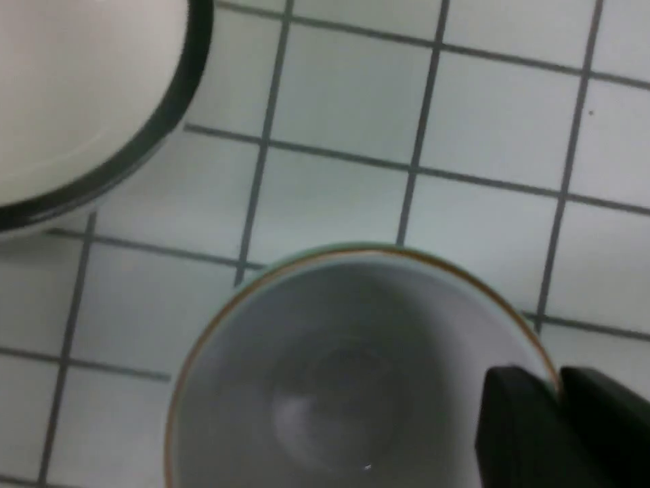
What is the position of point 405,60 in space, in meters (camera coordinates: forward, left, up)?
(0.188, -0.025, 0.056)

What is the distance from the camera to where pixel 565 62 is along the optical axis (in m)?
0.191

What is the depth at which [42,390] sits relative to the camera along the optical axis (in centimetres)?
18.1

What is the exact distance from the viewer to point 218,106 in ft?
0.607

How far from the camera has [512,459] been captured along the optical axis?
0.279 feet

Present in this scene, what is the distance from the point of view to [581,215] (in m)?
0.191

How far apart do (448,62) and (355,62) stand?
0.029 meters

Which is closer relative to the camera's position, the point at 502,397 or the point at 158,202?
the point at 502,397

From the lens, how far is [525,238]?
19.0 cm

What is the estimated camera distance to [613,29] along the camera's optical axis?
0.629ft

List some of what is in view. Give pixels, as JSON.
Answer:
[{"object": "cup", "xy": [306, 379]}]

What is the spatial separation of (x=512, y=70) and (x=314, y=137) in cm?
6.4

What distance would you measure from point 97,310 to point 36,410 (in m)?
0.035

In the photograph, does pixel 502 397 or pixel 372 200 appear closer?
pixel 502 397

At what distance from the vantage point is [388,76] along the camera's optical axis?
0.616 ft

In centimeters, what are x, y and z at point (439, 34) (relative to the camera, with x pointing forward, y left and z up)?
(19.0, -3.5, 6.4)

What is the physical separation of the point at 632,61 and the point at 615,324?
8.1 cm
